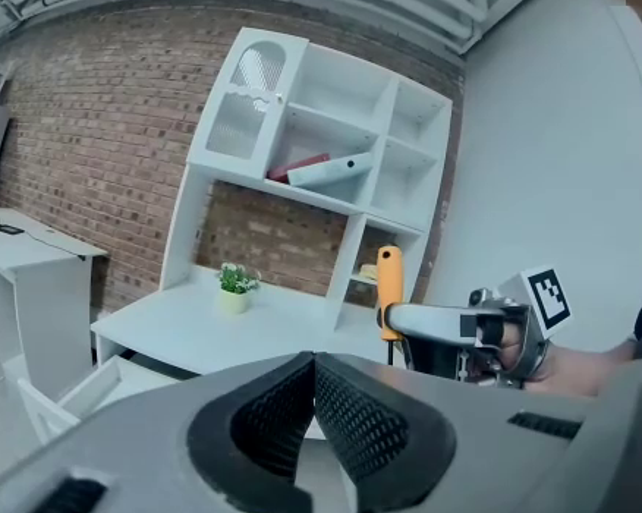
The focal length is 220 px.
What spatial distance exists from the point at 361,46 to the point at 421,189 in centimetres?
99.4

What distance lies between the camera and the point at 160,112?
90.4 centimetres

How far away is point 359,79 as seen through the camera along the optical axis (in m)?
0.860

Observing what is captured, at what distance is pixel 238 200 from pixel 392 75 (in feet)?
3.046

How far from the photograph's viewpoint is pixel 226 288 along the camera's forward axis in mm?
804

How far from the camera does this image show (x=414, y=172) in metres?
1.038

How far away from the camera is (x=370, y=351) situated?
81.2 centimetres

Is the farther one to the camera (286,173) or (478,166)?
(478,166)

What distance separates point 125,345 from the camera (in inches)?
16.46

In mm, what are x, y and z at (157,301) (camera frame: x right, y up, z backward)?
(-577, -166, -670)

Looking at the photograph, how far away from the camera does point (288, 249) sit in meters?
1.109

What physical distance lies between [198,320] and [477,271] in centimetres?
120.4

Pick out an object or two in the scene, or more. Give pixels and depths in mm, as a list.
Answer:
- screwdriver (387, 290): 203 mm

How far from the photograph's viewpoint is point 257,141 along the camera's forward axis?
28.33 inches

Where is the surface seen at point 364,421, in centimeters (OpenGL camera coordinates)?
(1.7, -6.2, -7.3)

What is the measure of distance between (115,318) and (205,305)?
0.342m

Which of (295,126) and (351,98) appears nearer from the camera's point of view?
(295,126)

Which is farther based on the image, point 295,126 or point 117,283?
point 117,283
